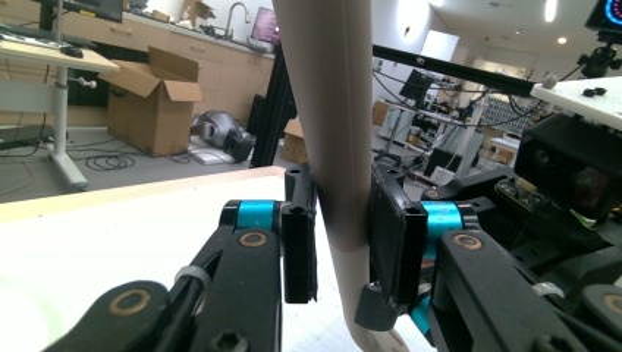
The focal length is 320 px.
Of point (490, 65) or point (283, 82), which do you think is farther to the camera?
point (490, 65)

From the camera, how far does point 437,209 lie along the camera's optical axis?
8.2cm

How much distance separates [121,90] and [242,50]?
1.286m

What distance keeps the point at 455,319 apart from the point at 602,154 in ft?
0.373

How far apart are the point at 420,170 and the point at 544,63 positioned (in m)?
2.442

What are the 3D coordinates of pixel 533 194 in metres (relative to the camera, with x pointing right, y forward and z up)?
(0.109, 0.156, -0.009)

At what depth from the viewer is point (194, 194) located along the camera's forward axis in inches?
19.66

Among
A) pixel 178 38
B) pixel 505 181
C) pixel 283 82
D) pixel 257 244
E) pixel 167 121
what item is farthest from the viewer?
pixel 178 38

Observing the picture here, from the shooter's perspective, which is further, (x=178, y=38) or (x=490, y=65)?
(x=490, y=65)

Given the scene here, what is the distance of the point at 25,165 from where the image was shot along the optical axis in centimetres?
158.6

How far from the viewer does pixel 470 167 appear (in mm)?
3426

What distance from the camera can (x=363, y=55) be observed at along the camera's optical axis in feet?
0.219

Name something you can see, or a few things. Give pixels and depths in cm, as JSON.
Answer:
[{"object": "round handle", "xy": [327, 110], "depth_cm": 7.0}]

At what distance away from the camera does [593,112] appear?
0.413ft

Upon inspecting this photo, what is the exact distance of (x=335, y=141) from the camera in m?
0.075

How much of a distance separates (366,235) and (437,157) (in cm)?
362.1

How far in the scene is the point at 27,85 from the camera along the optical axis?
58.50 inches

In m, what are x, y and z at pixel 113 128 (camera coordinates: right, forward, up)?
(-1.405, 2.251, 0.340)
